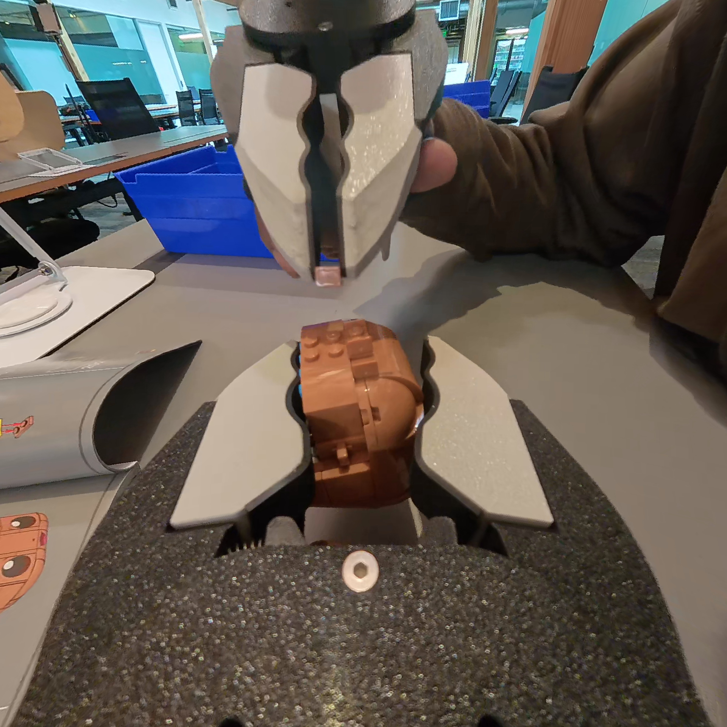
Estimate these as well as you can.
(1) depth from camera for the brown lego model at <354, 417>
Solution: 9.0 cm
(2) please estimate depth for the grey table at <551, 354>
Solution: 25.5 cm
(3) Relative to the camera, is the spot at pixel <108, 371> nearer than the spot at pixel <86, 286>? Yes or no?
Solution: yes
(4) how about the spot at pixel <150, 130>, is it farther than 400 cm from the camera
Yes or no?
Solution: no
